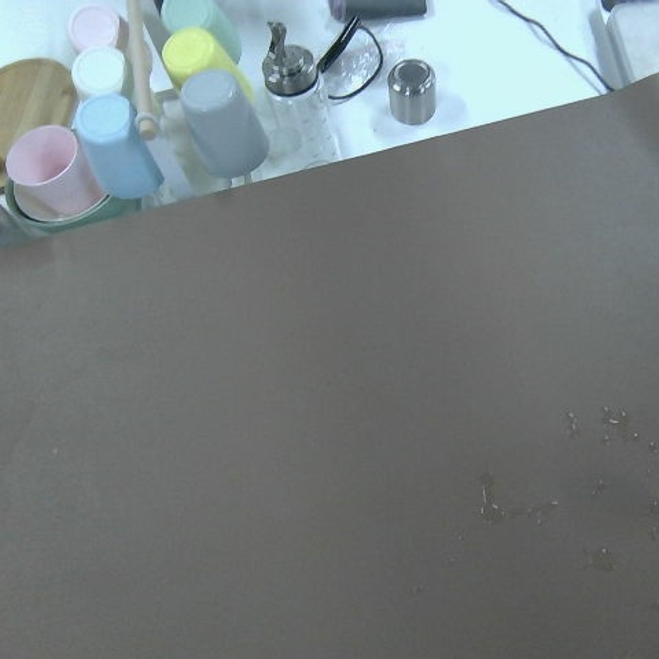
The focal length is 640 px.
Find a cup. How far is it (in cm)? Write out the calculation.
Pixel: (47, 164)
Edge pixels: (29, 130), (71, 214)
Span in pixels = sqrt((71 - 29)^2 + (214 - 130)^2) = 94 px
True span ≈ 9.5 cm
Depth = focal length * true span / span in pixels = 640 * 9.5 / 94 = 64.7 cm
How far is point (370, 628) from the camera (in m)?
0.45
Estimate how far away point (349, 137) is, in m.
0.78
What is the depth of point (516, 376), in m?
0.53
